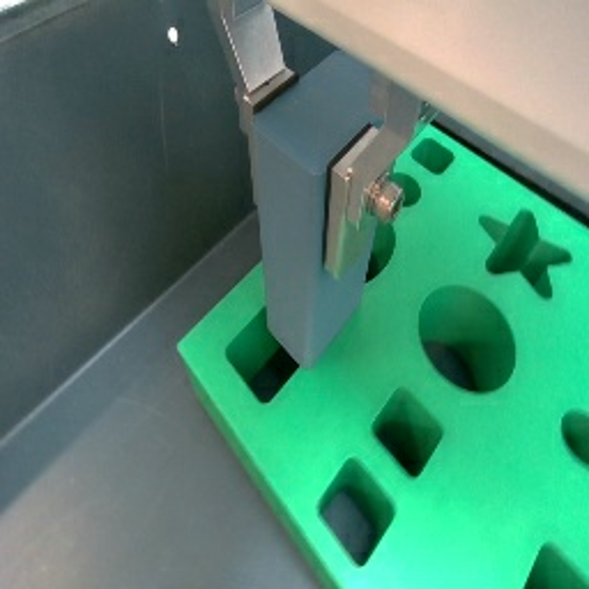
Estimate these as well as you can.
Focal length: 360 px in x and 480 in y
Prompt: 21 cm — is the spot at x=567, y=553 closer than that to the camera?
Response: yes

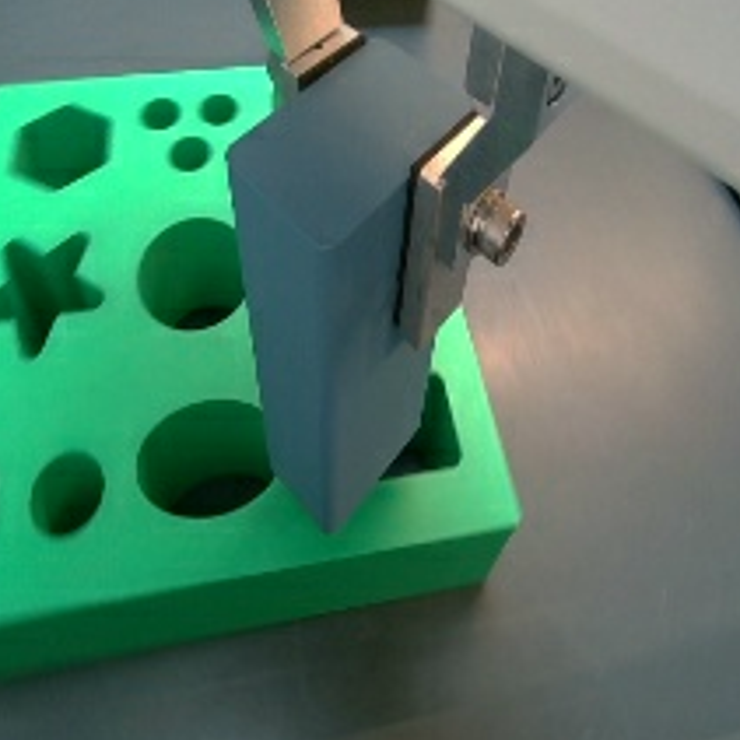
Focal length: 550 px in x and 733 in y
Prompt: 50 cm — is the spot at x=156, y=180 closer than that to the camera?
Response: yes

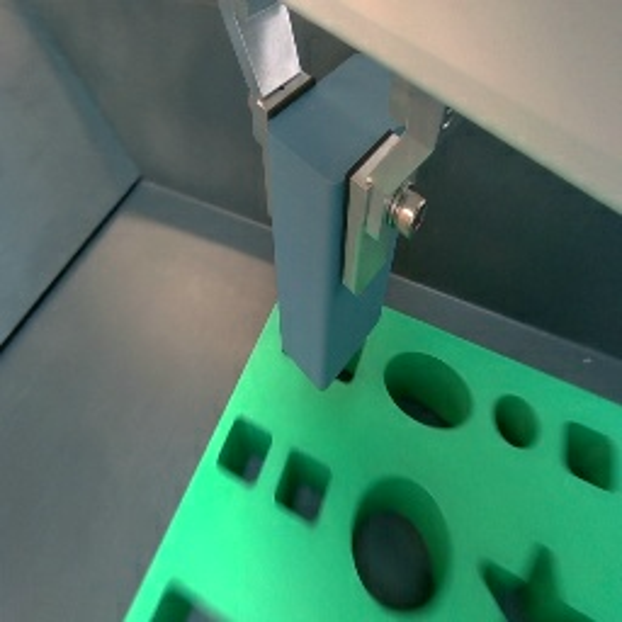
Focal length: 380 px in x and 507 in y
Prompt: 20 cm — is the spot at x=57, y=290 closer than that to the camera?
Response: no

